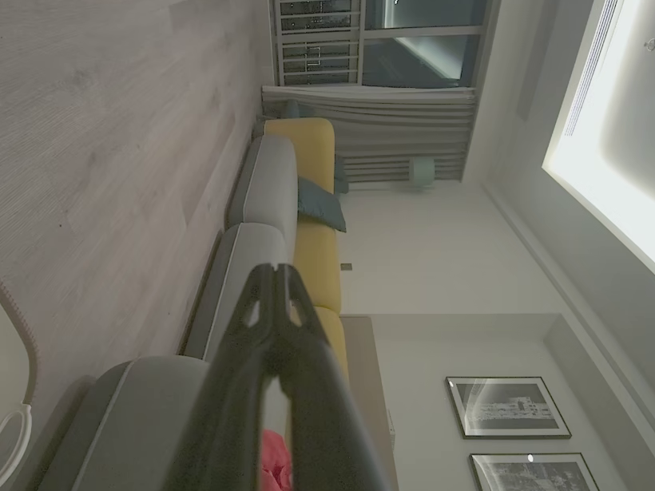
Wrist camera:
How far is the point at x=432, y=256 from the point at x=41, y=331 (meters)? No need to be exact.
Answer:
Roughly 3.2 metres.
Give me the difference in range between the point at x=432, y=256 and the point at x=630, y=417, the first being farther. Answer in meters. No need to be exact.
Answer:
Estimated 1.0 metres.
What's nearer the camera in this picture, the point at x=234, y=108 or the point at x=41, y=331?
Answer:
It looks like the point at x=41, y=331 is nearer.
Check: the point at x=33, y=188 nearer than 0.5 metres to camera?
Answer:
no
Has the point at x=519, y=217 got more than 5 metres of space between it and the camera?
Answer:
no
Measure how far the point at x=630, y=417 and the point at x=469, y=209 are from each other. Answer in meters. No need to be exact.
Answer:
About 2.3 metres.
Please report the distance between the lens and the point at x=469, y=209. Answer in meters. No need to be exact.
Answer:
The camera is 4.2 metres from the point at x=469, y=209.
